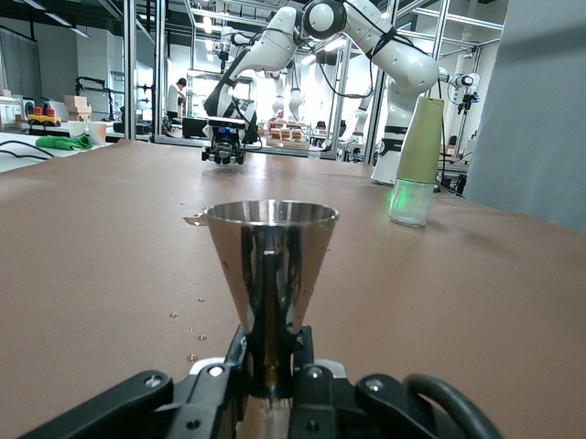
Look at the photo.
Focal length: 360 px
Q1. Set the gripper width for the tall pale green bottle: how wide is it? Use a full sentence.
A1. From the image, the width of the tall pale green bottle is estimated at 6.5 centimeters.

Q2. Need the tall pale green bottle's length. Use a full sentence.
A2. Based on the photo, the length of the tall pale green bottle is estimated at 22.9 centimeters.

Q3. what depth is the tall pale green bottle at
Use a full sentence.
A3. Seen from the camera, the tall pale green bottle lies at a depth of 63.4 centimeters.

Q4. which one closer to camera, the cup at (96,127) or the small metal jigger? Use a full sentence.
A4. When the cup at (96,127) and the small metal jigger are compared by distance to the camera, the closer is the small metal jigger.

